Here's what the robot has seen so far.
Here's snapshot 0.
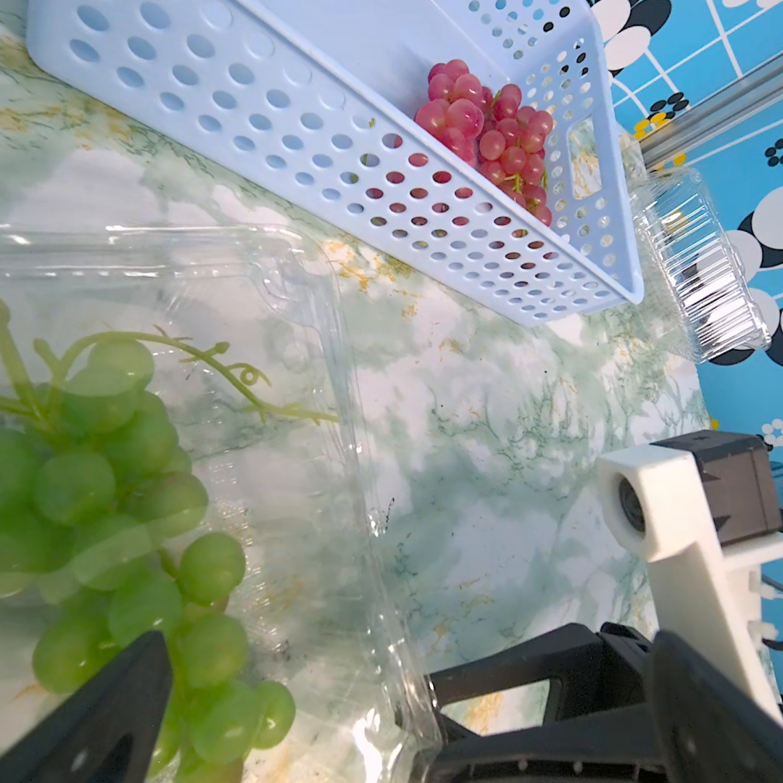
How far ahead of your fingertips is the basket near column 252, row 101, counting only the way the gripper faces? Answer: The basket near column 252, row 101 lies ahead of the gripper tips, along the gripper axis, by 0.15 metres.
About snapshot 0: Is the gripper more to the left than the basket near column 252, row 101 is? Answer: no
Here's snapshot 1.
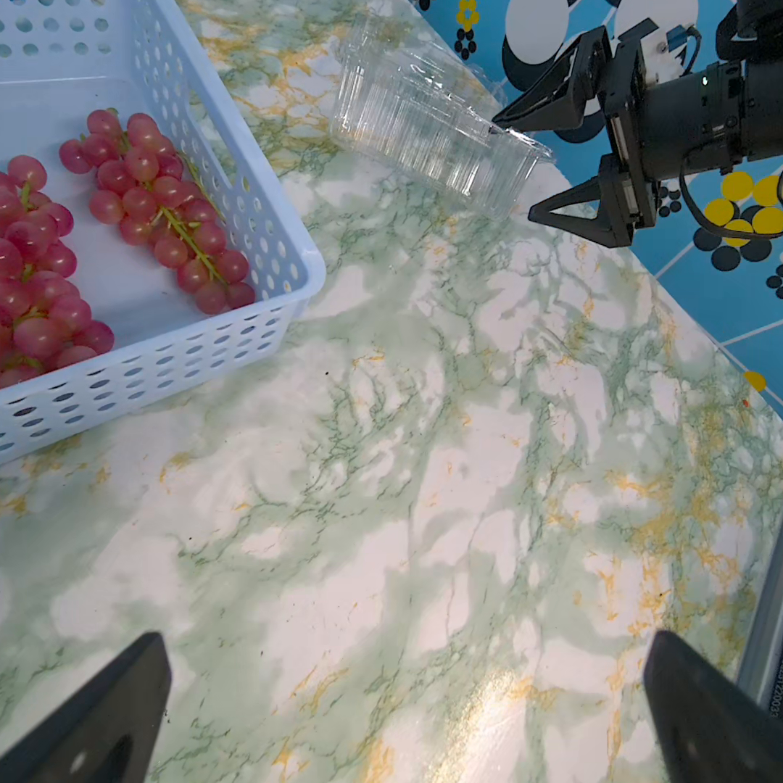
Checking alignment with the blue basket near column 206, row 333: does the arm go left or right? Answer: To bring the tool in line with the blue basket near column 206, row 333, nudge it left.
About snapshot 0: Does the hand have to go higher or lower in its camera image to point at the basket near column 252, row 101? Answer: From the wrist cam's viewpoint, getting the tool on the basket near column 252, row 101 means going up.
